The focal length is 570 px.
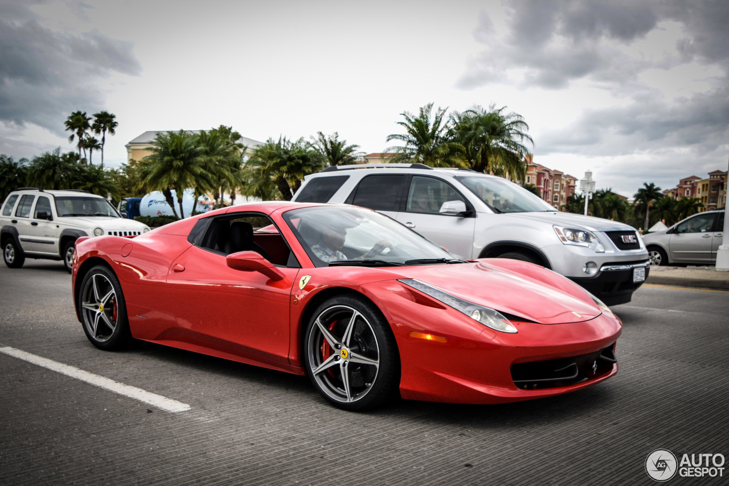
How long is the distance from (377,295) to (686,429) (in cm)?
178

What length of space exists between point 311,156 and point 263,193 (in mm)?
9368

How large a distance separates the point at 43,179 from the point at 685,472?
4752 cm

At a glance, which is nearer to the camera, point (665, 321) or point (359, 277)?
point (359, 277)

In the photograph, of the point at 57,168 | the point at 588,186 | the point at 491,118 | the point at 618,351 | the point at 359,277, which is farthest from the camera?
the point at 57,168

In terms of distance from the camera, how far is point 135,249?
15.2 feet

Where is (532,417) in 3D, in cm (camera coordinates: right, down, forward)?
(95, 98, 319)

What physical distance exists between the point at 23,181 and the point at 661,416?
60151 millimetres

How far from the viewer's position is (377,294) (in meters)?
3.17

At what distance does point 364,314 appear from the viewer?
3.18m

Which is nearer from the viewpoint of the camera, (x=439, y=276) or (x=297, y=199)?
(x=439, y=276)

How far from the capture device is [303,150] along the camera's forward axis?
38.1 m

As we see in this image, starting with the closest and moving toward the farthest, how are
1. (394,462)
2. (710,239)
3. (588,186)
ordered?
1. (394,462)
2. (710,239)
3. (588,186)

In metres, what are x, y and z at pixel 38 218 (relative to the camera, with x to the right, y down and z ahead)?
(-7.17, -0.54, 12.48)

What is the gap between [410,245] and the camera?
418 cm

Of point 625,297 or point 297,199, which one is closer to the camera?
point 625,297

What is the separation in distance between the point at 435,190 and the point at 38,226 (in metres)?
9.51

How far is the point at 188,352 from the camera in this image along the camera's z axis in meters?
4.79

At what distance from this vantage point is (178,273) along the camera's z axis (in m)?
4.23

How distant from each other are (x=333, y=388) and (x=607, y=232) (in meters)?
4.24

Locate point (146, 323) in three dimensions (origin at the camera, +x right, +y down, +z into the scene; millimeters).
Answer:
(-1706, 627, 4430)

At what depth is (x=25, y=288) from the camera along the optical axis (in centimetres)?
905

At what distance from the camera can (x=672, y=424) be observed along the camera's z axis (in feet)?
10.1
